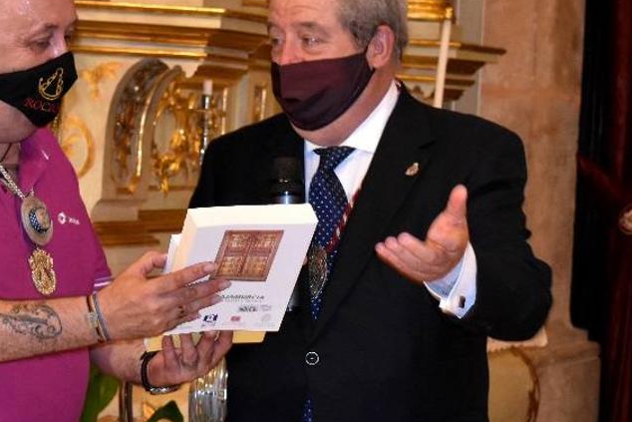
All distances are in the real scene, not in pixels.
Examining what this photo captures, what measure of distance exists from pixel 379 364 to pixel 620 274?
479cm

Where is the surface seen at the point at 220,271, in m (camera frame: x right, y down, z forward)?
(-0.12, 0.08, 2.65)

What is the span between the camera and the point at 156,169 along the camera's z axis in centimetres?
525

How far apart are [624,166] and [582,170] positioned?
0.53 feet

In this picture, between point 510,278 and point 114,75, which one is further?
point 114,75

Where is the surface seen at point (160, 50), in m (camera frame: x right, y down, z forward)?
(-0.37, -0.38, 4.85)

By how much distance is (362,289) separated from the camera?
2934 mm

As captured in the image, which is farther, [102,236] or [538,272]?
[102,236]

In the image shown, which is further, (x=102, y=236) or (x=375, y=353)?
(x=102, y=236)

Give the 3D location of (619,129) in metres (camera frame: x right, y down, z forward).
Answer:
(1.14, -0.31, 7.67)

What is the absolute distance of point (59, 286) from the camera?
2810 mm

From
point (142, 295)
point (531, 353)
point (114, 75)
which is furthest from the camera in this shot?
point (531, 353)

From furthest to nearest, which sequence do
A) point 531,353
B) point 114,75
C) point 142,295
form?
point 531,353 > point 114,75 > point 142,295

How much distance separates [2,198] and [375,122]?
61 centimetres

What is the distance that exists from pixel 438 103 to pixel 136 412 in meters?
1.17

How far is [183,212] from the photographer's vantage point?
5356 millimetres

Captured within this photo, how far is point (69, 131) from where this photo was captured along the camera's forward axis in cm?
491

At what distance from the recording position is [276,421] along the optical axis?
2930 mm

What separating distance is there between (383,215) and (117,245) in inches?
86.5

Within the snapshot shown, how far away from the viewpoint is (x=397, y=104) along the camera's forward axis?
3.07m

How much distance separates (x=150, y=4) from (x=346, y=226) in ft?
6.50

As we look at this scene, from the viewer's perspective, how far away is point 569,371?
7.16 metres

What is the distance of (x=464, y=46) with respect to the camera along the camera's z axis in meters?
6.49
